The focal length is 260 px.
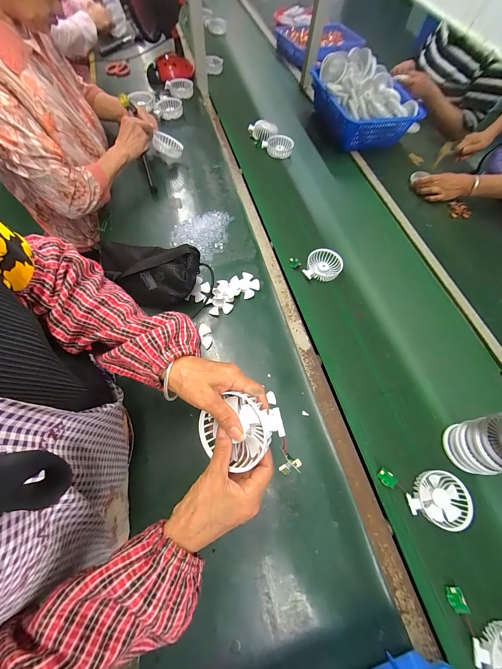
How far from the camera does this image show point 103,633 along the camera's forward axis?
0.698 feet

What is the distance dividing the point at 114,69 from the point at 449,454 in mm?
1662

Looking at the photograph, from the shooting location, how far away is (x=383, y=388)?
0.550m

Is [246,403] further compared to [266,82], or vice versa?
[266,82]

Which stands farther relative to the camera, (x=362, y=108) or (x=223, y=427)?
(x=362, y=108)

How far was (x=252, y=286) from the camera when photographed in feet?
2.055

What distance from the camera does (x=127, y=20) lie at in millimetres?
1092

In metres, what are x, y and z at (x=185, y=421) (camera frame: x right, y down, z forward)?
(-0.129, 0.173, 0.506)

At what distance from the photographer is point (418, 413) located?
0.531m

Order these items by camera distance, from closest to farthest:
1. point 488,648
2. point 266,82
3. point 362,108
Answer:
point 488,648 < point 362,108 < point 266,82

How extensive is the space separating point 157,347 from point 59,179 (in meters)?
0.592

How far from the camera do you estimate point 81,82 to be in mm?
780

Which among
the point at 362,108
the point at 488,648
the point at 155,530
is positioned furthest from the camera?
the point at 362,108

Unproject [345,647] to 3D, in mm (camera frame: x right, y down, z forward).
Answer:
(142, 471, 384)

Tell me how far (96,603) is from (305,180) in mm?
954

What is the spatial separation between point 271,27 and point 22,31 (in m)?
0.972

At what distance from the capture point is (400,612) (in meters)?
0.403

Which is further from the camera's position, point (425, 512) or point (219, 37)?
point (219, 37)

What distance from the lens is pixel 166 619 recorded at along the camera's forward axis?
0.710ft

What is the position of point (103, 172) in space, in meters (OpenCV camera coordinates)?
(-0.389, -0.427, 0.673)

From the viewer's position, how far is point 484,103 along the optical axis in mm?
817

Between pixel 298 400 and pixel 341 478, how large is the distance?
0.157 metres

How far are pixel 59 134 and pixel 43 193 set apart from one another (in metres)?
0.149
